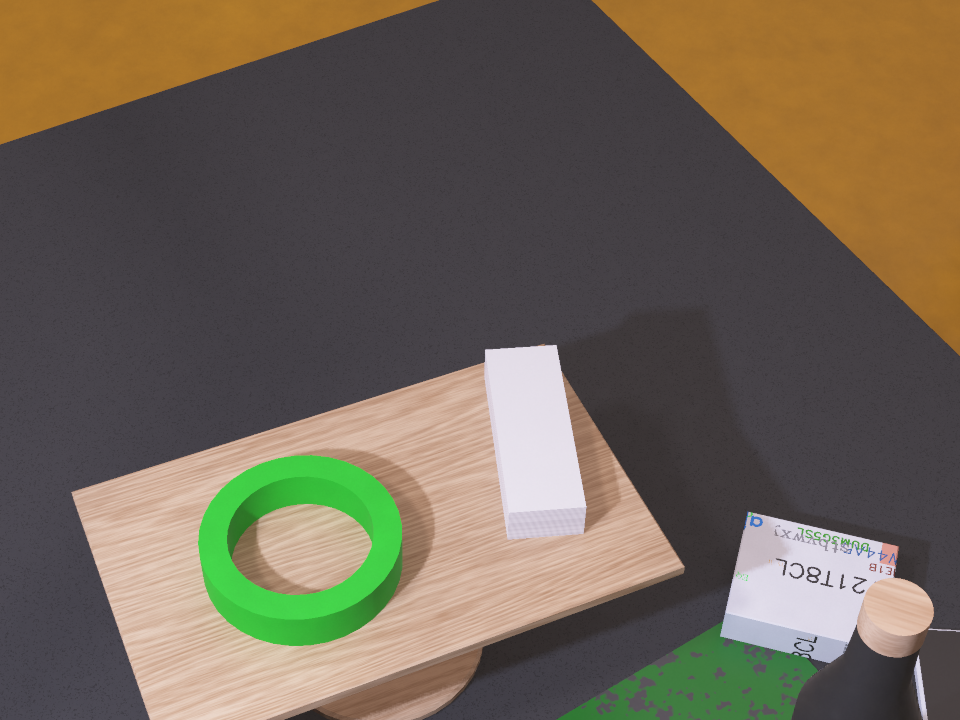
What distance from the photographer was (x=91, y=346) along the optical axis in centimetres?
114.0

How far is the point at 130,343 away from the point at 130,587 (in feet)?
0.977

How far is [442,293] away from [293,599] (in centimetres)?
37.7

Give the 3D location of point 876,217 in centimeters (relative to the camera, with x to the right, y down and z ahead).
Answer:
(61.8, -22.2, 262.8)

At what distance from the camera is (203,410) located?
3.618 ft

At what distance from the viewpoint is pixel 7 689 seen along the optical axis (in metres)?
0.960

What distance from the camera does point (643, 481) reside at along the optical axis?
1069mm

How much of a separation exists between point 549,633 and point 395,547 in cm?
16.1

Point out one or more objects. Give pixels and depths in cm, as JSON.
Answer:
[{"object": "block", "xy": [534, 443], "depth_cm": 91.9}]

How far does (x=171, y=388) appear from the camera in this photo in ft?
3.659

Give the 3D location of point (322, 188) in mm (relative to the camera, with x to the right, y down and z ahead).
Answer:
(-117, -127, 1250)

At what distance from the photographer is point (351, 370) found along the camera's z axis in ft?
3.703

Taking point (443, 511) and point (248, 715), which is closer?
point (248, 715)

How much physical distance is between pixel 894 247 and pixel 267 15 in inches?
45.57

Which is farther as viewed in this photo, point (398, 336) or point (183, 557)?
point (398, 336)

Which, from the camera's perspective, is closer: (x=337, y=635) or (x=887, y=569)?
(x=337, y=635)

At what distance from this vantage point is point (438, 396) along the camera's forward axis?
97.2 centimetres

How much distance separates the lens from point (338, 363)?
1133 mm
